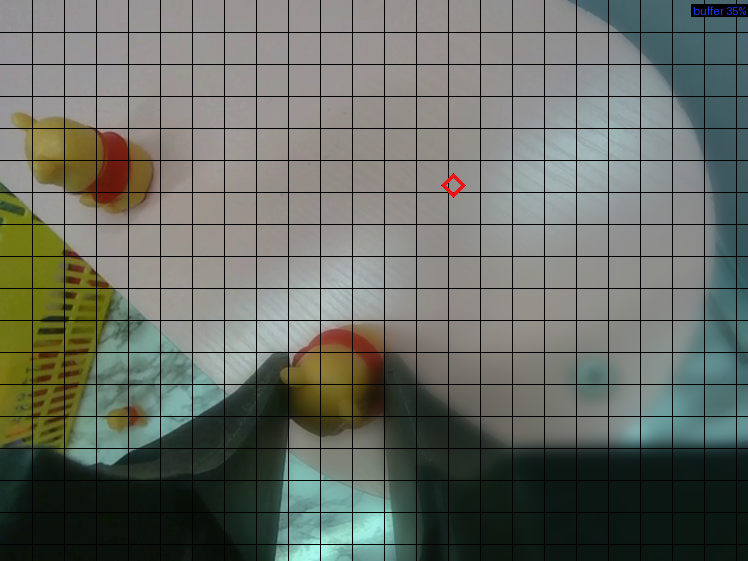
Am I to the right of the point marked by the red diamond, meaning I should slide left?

no

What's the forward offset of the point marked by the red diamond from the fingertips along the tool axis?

5.2 cm or so.

